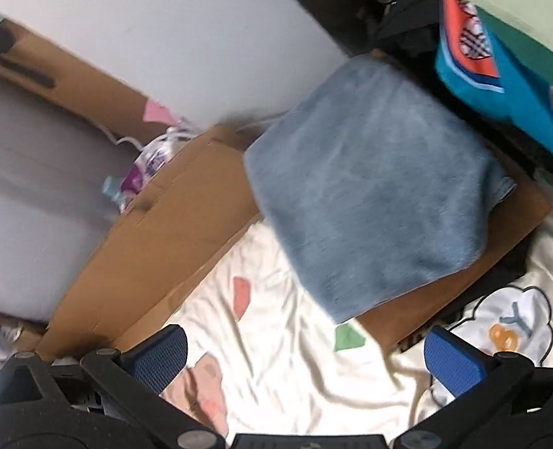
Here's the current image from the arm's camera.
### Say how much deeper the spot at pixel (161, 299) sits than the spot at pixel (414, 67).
Roughly 42.8 centimeters.

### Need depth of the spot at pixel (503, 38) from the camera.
Roughly 22.3 centimeters.

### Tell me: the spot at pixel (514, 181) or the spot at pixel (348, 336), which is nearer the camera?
The spot at pixel (514, 181).

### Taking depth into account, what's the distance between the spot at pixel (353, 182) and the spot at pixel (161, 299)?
Roughly 64.1 centimeters.

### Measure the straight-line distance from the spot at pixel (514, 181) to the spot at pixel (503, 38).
Roughly 16.1 centimeters.

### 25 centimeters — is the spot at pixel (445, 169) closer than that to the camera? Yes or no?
No.

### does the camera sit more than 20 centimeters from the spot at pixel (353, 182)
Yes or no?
Yes.

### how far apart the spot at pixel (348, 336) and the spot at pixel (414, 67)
Roughly 38.5 centimeters.

